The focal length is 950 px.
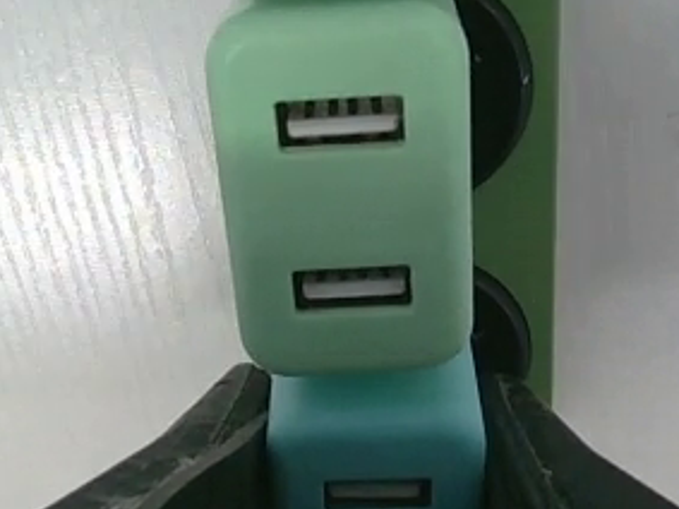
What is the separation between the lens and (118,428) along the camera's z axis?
0.650 feet

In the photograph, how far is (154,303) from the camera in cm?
18.7

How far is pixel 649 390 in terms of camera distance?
19.6cm

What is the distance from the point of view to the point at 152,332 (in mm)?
189

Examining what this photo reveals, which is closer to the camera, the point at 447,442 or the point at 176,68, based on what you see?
the point at 447,442

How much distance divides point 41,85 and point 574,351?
0.377ft

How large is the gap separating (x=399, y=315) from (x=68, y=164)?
0.095 m

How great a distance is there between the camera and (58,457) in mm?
200

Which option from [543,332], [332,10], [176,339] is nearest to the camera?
[332,10]

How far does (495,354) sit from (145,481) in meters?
0.075

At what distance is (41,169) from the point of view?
0.176 m

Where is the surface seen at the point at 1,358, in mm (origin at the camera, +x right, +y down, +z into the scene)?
(-67, 21, 191)

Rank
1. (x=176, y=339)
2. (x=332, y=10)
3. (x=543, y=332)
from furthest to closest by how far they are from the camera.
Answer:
(x=176, y=339)
(x=543, y=332)
(x=332, y=10)

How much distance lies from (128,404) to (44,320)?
0.024m

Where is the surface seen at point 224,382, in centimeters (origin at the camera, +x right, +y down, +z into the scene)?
(-1.6, 1.8, 13.3)

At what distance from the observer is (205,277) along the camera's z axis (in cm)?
18.5

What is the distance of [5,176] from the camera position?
0.176 m

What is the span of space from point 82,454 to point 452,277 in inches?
4.96

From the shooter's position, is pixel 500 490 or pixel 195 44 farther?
pixel 195 44

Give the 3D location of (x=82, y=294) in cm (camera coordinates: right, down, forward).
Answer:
(-5.0, 0.8, 18.6)

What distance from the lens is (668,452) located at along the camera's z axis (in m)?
0.203

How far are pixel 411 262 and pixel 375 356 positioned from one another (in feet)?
0.039
